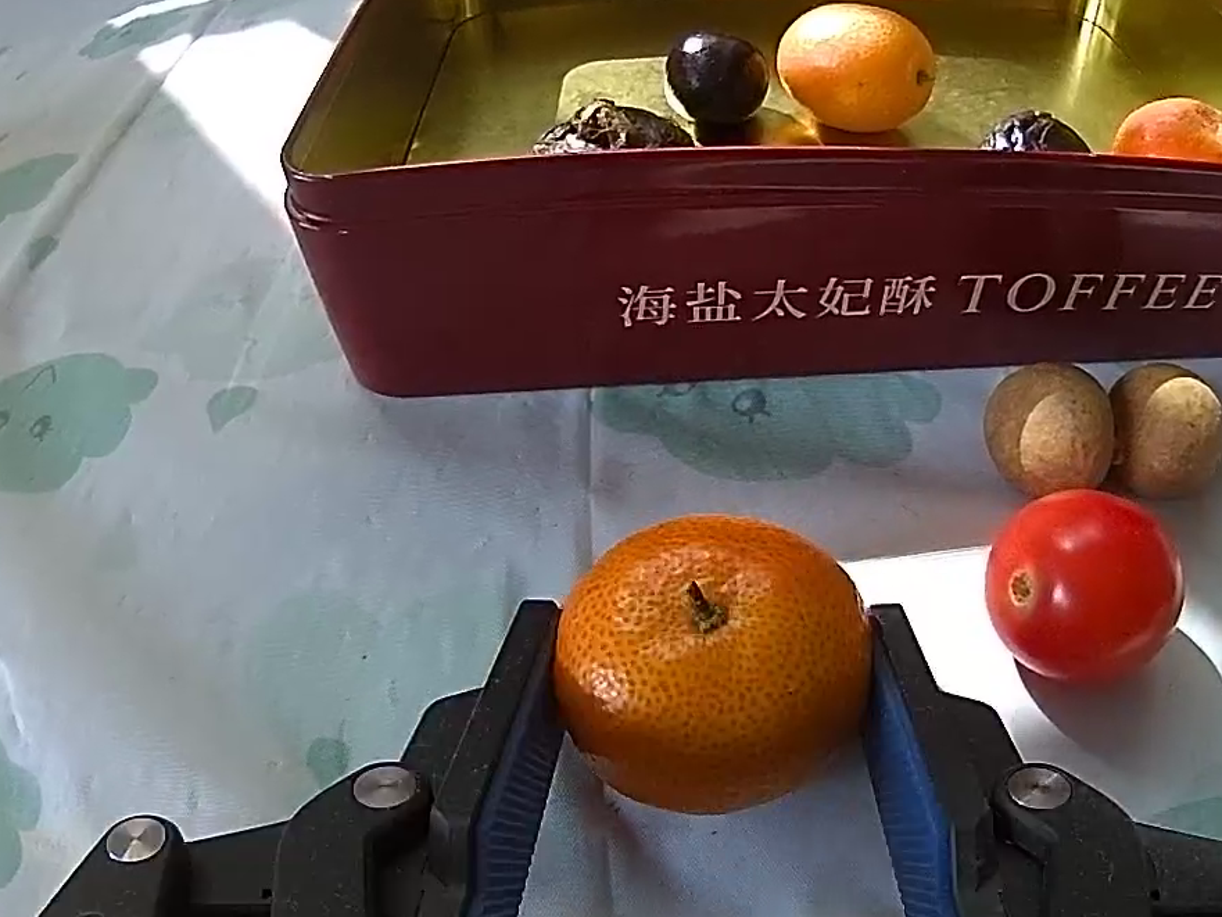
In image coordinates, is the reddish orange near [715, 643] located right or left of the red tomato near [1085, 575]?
Left.
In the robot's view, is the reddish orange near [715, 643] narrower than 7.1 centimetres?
Yes.
